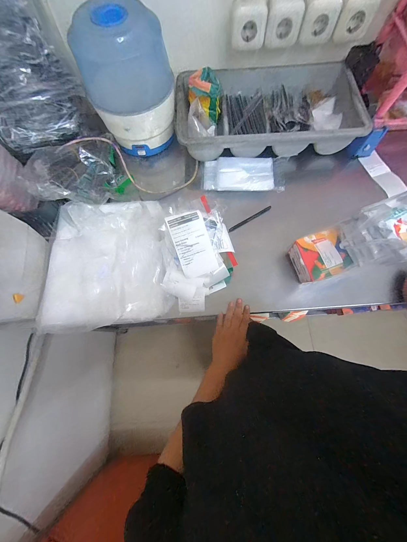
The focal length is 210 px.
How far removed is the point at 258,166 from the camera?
1.909 feet

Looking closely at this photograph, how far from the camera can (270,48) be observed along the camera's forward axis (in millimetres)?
542

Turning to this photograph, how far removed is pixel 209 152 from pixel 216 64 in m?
0.24

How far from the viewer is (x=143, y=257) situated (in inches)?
18.52

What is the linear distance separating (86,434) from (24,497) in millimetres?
302

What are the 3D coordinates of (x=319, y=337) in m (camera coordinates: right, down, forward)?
(0.560, 0.323, 1.018)

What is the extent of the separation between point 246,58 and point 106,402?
4.954 ft

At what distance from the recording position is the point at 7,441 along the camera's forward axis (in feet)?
1.92

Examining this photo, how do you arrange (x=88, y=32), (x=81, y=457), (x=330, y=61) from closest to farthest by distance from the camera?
1. (x=88, y=32)
2. (x=330, y=61)
3. (x=81, y=457)

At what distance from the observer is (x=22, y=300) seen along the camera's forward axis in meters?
0.44

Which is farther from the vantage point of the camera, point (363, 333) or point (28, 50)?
point (363, 333)

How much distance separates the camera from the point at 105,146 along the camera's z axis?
1.906 ft

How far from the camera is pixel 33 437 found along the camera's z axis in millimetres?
677

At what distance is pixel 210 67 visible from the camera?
59.4 cm

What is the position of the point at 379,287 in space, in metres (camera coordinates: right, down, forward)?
(0.435, 0.042, 0.521)

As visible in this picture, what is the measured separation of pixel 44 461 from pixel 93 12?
1.22 meters

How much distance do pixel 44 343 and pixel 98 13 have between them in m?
0.89

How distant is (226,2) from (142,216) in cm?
52.4

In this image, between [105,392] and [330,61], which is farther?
[105,392]

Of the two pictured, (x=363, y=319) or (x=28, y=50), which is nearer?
(x=28, y=50)

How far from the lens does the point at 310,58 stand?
56.9 cm

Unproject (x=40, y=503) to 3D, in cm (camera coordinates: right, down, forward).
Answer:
(-52.4, 74.5, 67.4)

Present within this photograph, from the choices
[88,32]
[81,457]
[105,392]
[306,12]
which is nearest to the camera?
[88,32]
